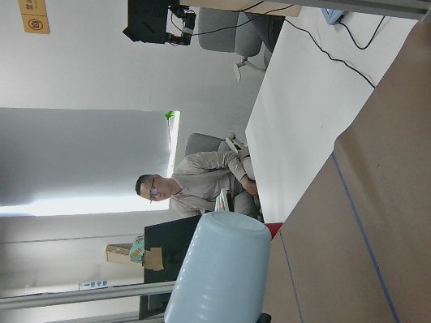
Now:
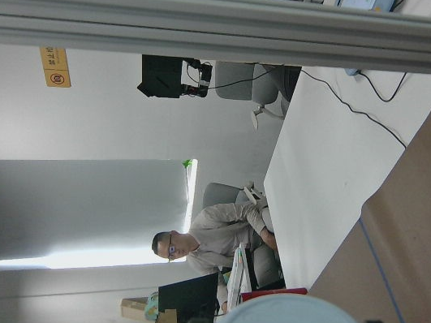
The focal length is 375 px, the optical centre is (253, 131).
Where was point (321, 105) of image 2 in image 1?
[303, 54]
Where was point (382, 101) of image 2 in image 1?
[359, 49]
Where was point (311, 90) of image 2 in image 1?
[293, 39]
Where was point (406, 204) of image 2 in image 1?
[373, 136]
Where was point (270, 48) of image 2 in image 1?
out of view
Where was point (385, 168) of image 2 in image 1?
[358, 110]
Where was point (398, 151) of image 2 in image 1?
[368, 92]
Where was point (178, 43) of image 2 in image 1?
out of view
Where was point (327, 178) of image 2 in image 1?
[306, 122]
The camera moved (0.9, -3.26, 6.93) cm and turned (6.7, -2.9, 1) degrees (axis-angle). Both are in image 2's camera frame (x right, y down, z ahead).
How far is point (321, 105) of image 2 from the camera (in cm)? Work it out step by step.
Match in image 1: (303, 54)
Lens distortion: small
With the camera's turn undone = (303, 54) rotated by (-6.7, 2.9, -1) degrees = (320, 97)
Shift in y = 97 − 105 = -8 px, too small to triangulate
Estimated depth ≈ 117.2 cm
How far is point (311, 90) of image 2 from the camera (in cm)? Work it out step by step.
Match in image 1: (293, 39)
Lens distortion: small
With the camera's turn undone = (293, 39) rotated by (-6.7, 2.9, -1) degrees = (310, 83)
Shift in y = 83 − 90 = -7 px, too small to triangulate
Estimated depth ≈ 125.1 cm
